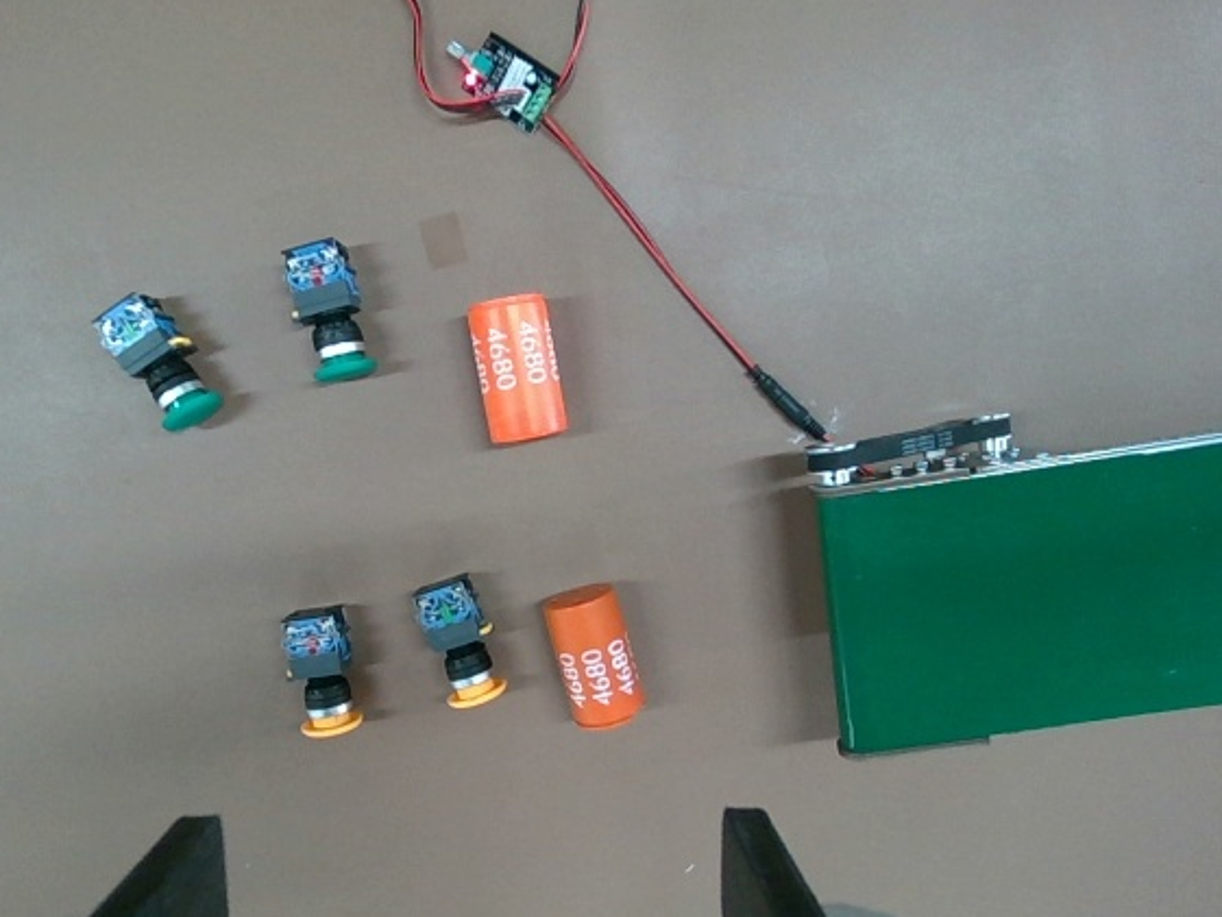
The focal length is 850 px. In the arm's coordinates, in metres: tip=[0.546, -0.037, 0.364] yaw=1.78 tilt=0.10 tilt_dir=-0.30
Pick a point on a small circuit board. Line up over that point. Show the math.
Small circuit board: pixel (506, 79)
Spot straight below the gripper: (544, 507)
Error right in the image: about -0.017 m
Error up in the image: about 0.250 m
Image right, in the arm's axes = (cos(yaw), sin(yaw)) = (cos(1.78), sin(1.78)) = (-0.208, 0.978)
Image up, in the arm's axes = (-sin(yaw), cos(yaw)) = (-0.978, -0.208)
Move = error right * image right + error up * image up = -0.017 * (-0.208, 0.978) + 0.250 * (-0.978, -0.208) = (-0.241, -0.069) m
Goal = tip + move = (0.546, -0.037) + (-0.241, -0.069) = (0.305, -0.106) m
Distance to move = sqrt((-0.241)^2 + (-0.069)^2) = 0.251 m
Lined up before moving (within 0.02 m)? 0.251 >= 0.02, so no
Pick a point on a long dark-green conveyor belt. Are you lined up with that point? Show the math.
Long dark-green conveyor belt: pixel (1027, 593)
Spot straight below the gripper: (544, 507)
Error right in the image: about 0.264 m
Error up in the image: about -0.039 m
Image right, in the arm's axes = (cos(yaw), sin(yaw)) = (cos(1.78), sin(1.78)) = (-0.208, 0.978)
Image up, in the arm's axes = (-sin(yaw), cos(yaw)) = (-0.978, -0.208)
Move = error right * image right + error up * image up = 0.264 * (-0.208, 0.978) + (-0.039) * (-0.978, -0.208) = (-0.017, 0.266) m
Goal = tip + move = (0.546, -0.037) + (-0.017, 0.266) = (0.529, 0.229) m
Distance to move = sqrt((-0.017)^2 + 0.266^2) = 0.267 m
Lined up (within 0.02 m)? 0.267 >= 0.02, so no
